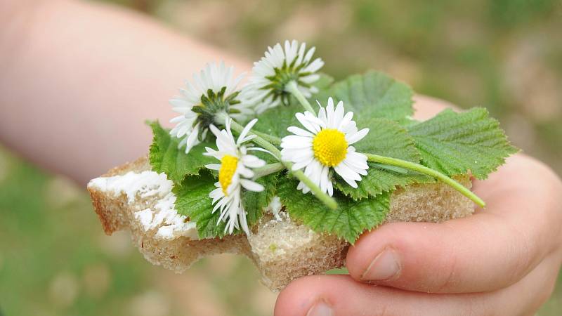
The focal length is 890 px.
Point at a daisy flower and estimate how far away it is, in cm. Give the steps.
Location: (232, 175)
Edges: (231, 119), (231, 233)
Apparent size = 233 − 119 = 114 px
Actual size ≈ 2.5 cm
Distance = focal length × actual size ÷ apparent size = 890 × 2.5 ÷ 114 = 19.5 cm
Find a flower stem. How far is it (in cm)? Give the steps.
Location: (426, 172)
Edges: (363, 154), (485, 204)
Apparent size = √((485 − 363)² + (204 − 154)²) = 132 px
Actual size ≈ 3.0 cm
Distance = focal length × actual size ÷ apparent size = 890 × 3.0 ÷ 132 = 20.2 cm
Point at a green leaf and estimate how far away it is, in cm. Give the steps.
Location: (462, 142)
Edges: (410, 134), (517, 149)
Apparent size = √((517 − 410)² + (149 − 134)²) = 108 px
Actual size ≈ 2.7 cm
Distance = focal length × actual size ÷ apparent size = 890 × 2.7 ÷ 108 = 22.2 cm
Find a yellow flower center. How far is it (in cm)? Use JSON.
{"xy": [227, 171], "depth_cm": 19.4}
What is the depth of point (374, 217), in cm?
20.3
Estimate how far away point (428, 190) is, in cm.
21.9
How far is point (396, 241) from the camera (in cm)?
20.7
